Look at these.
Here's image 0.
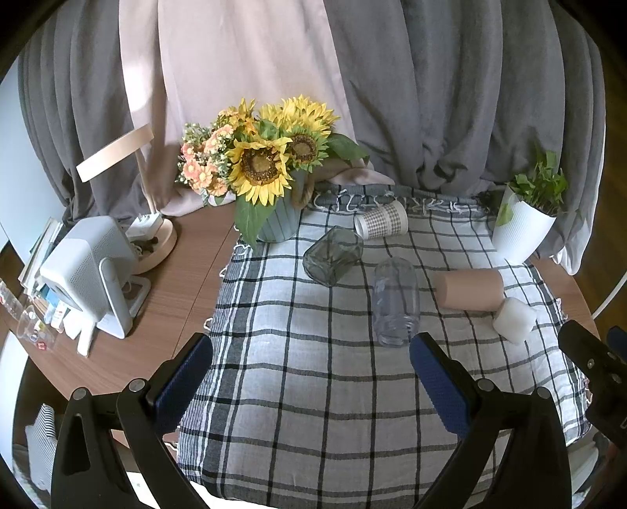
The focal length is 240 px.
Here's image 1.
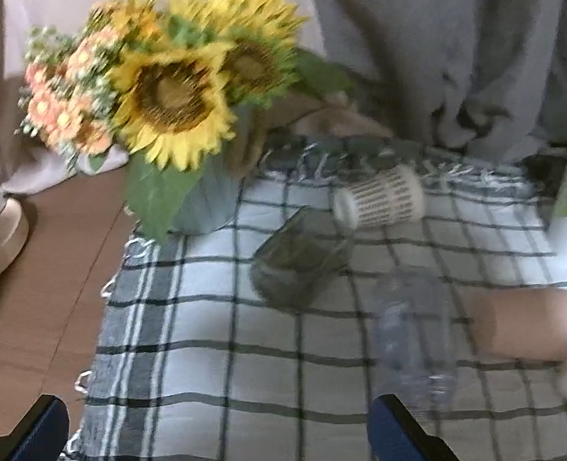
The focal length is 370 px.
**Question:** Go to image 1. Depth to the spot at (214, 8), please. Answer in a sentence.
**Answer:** From where the picture was taken, the spot at (214, 8) is about 29.3 cm away.

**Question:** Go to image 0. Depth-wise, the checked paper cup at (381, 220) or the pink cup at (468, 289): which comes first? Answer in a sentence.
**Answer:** For the checked paper cup at (381, 220) versus the pink cup at (468, 289), closer to the camera is the pink cup.

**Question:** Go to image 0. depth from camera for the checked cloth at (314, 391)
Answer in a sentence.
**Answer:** The camera is separated from the checked cloth at (314, 391) by 28.4 cm.

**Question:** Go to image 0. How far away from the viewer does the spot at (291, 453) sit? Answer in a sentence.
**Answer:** The camera is separated from the spot at (291, 453) by 22.7 cm.

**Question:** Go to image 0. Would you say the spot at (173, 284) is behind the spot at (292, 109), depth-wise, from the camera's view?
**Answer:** yes

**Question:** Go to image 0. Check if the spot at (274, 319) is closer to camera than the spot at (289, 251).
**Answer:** yes

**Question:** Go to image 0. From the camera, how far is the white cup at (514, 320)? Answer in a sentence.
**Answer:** Looking through the camera, the white cup at (514, 320) is about 27.0 cm away.

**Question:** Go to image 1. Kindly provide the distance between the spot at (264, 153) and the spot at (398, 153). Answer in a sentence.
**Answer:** The actual distance between the spot at (264, 153) and the spot at (398, 153) is close to 19.6 cm.

